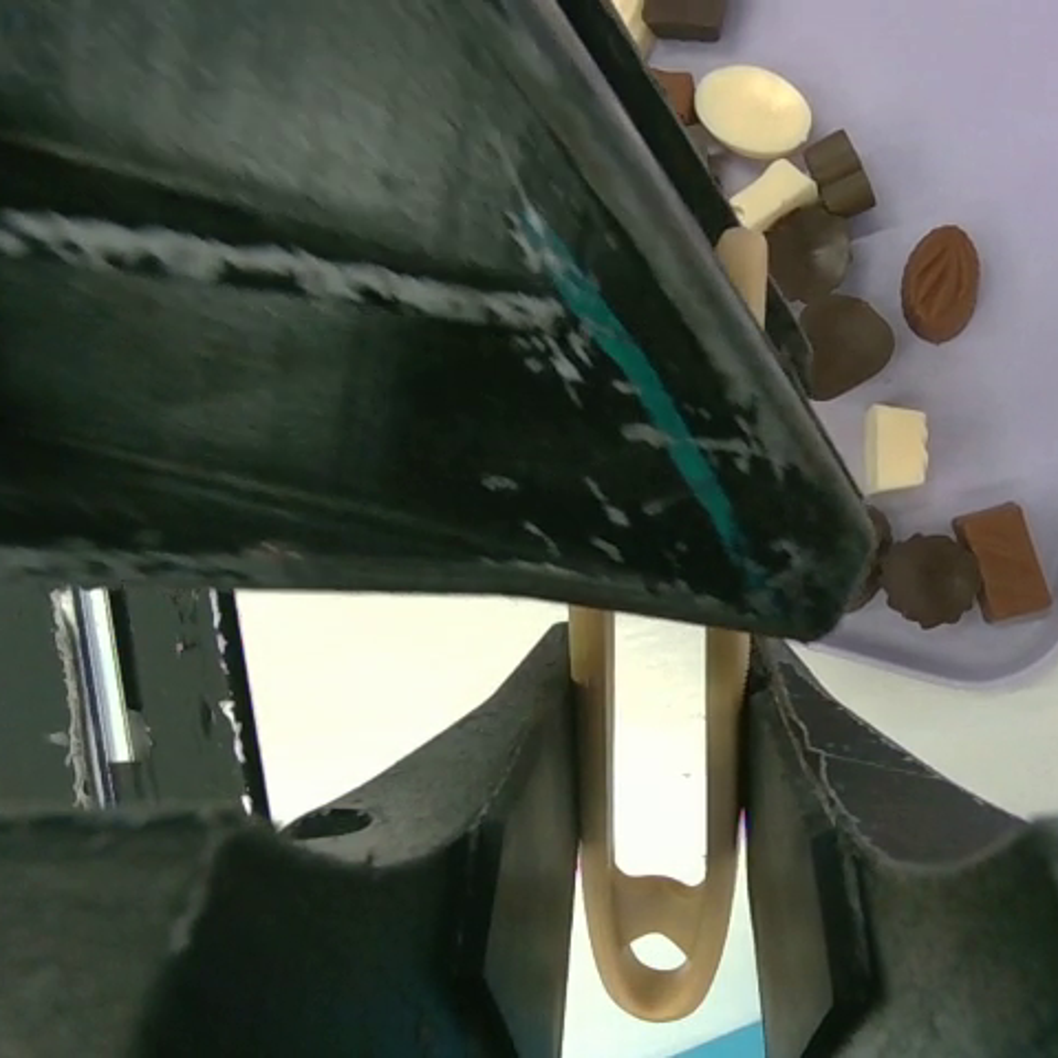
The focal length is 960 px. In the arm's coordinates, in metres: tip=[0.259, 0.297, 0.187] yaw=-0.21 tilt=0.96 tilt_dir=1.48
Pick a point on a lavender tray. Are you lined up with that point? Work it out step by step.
Lavender tray: at (1017, 109)
Where the gripper would land if lowered straight down: (760, 613)
Error right in the image ≈ 0.087 m
Error up in the image ≈ 0.165 m
Image right, in the arm's axes = (cos(yaw), sin(yaw)) = (cos(-0.21), sin(-0.21)) = (0.978, -0.208)
Image up, in the arm's axes = (-sin(yaw), cos(yaw)) = (0.208, 0.978)
Move = error right × image right + error up × image up = 0.087 × (0.978, -0.208) + 0.165 × (0.208, 0.978) = (0.119, 0.143) m
New position = tip + move = (0.259, 0.297) + (0.119, 0.143) = (0.378, 0.440) m
Distance to move = √(0.119² + 0.143²) = 0.186 m
Lined up (within 0.02 m)? 0.186 ≥ 0.02, so no
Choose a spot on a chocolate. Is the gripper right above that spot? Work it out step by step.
Chocolate: at (933, 578)
Where the gripper would land if lowered straight down: (760, 613)
Error right in the image ≈ 0.056 m
Error up in the image ≈ 0.011 m
Image right, in the arm's axes = (cos(yaw), sin(yaw)) = (cos(-0.21), sin(-0.21)) = (0.978, -0.208)
Image up, in the arm's axes = (-sin(yaw), cos(yaw)) = (0.208, 0.978)
Move = error right × image right + error up × image up = 0.056 × (0.978, -0.208) + 0.011 × (0.208, 0.978) = (0.057, -0.001) m
New position = tip + move = (0.259, 0.297) + (0.057, -0.001) = (0.316, 0.296) m
Distance to move = √(0.057² + (-0.001)²) = 0.057 m
Lined up (within 0.02 m)? 0.057 ≥ 0.02, so no
